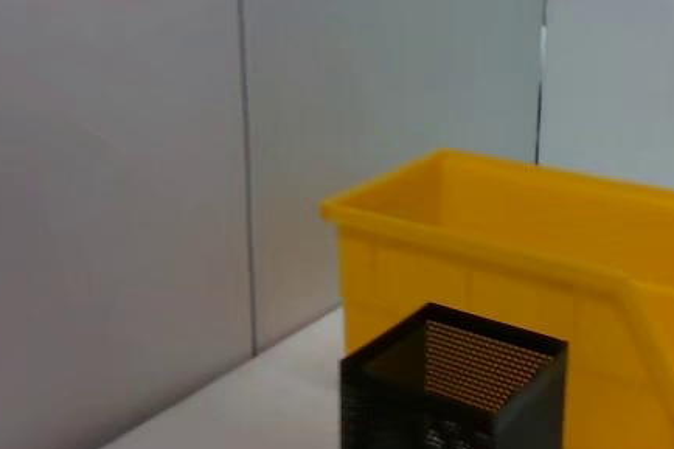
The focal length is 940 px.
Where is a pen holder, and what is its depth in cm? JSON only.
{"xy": [454, 435], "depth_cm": 36.1}
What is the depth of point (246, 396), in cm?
57.1
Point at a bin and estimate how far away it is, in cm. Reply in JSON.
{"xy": [548, 289], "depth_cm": 47.8}
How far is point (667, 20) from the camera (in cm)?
85.8
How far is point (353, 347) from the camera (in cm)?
55.7
